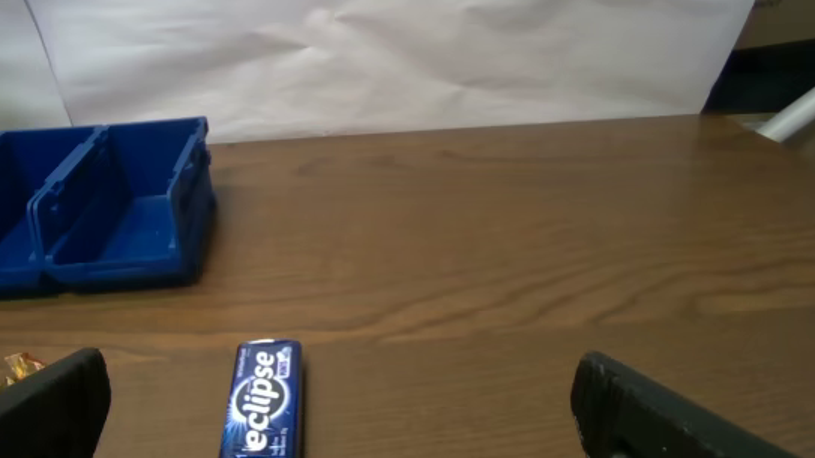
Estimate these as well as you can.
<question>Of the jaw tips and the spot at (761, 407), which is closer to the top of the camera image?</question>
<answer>The jaw tips are nearer the top of the camera image than the spot at (761, 407).</answer>
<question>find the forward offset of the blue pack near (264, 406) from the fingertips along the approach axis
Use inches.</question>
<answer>Along where the gripper points, the separation between its tips and the blue pack near (264, 406) is 4.0 in.</answer>
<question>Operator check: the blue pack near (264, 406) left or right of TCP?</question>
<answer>With respect to the fingers, the blue pack near (264, 406) is located on the left.</answer>
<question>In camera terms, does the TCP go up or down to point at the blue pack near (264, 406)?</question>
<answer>To aim directly at the blue pack near (264, 406), the end effector must shift, in its own camera frame, down.</answer>
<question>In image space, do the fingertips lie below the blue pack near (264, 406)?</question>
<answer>No.</answer>
